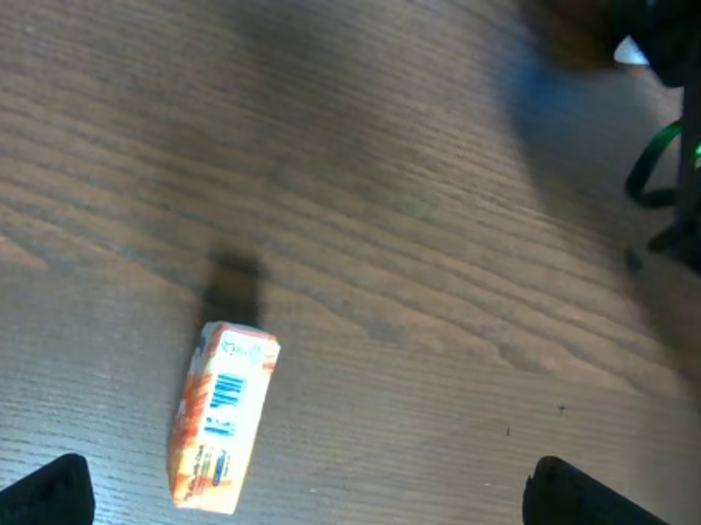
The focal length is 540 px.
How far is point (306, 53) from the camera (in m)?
0.29
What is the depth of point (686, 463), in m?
0.34
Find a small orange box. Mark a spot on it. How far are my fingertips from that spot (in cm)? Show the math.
Where the fingertips would meet: at (300, 487), depth ~ 9.5 cm
Small orange box: at (237, 354), depth ~ 21.7 cm
Ahead = object depth - fingertip depth = 21.7 - 9.5 = 12.2 cm
Right of the fingertips ~ -2.7 cm
Down from the fingertips ~ -1.1 cm
Straight-line distance = sqrt(ahead**2 + right**2 + down**2) = sqrt(12.2**2 + (-2.7)**2 + (-1.1)**2) = 12.5 cm
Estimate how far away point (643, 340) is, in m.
0.33
